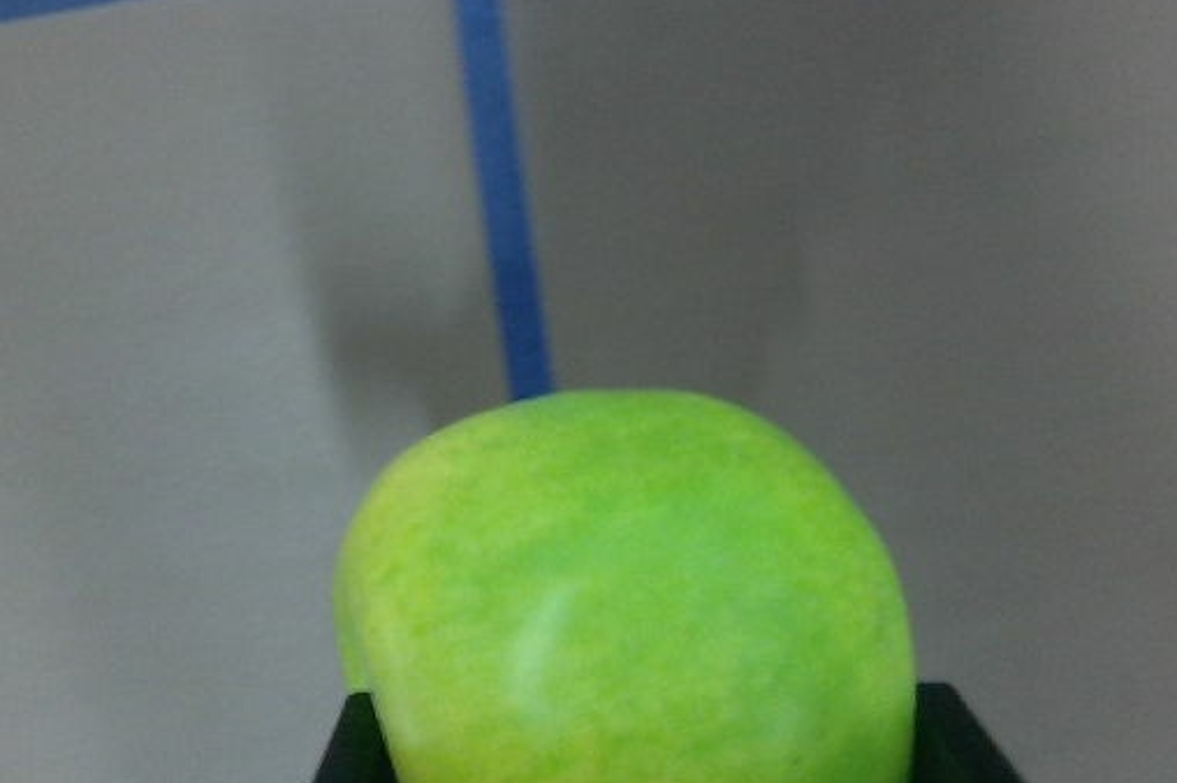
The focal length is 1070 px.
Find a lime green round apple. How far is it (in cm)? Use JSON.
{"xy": [626, 647], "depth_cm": 14.7}
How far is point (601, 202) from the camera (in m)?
0.232
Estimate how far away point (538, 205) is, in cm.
23.1
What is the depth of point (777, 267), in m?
0.237
